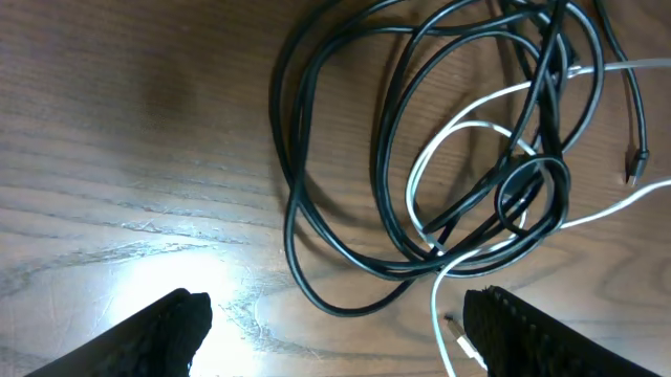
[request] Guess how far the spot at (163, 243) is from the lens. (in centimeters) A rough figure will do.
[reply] About 16 cm from the camera.
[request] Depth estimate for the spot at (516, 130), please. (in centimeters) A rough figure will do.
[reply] The spot at (516, 130) sits about 21 cm away.
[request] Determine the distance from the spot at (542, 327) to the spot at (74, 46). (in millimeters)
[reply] ~180 mm
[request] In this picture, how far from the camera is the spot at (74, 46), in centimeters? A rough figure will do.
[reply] About 13 cm.
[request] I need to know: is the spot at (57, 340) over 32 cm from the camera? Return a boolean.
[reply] False
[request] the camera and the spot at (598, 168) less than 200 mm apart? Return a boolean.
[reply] False
